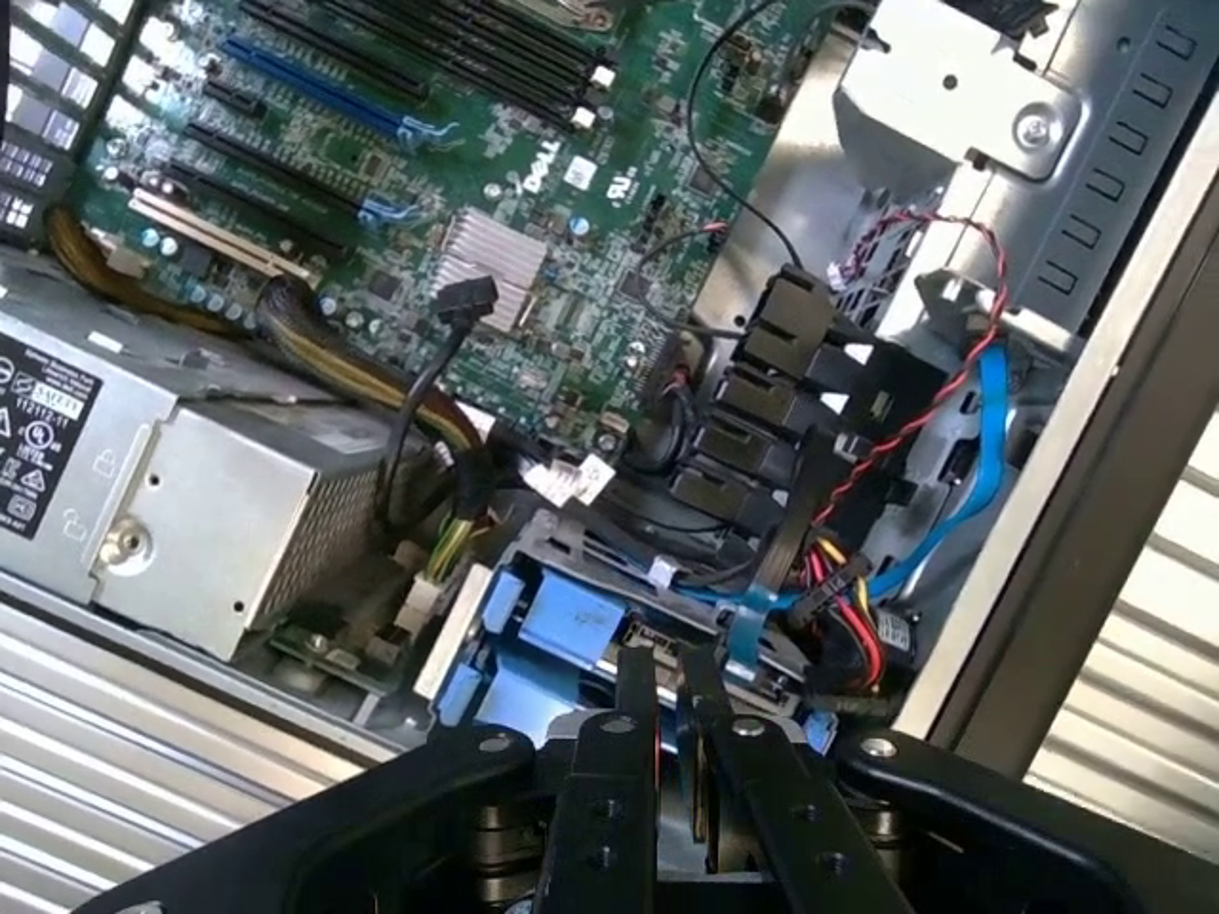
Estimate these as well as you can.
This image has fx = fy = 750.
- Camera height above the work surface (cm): 37.8
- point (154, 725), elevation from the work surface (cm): 0.0
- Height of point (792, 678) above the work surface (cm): 14.4
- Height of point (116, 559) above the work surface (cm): 16.4
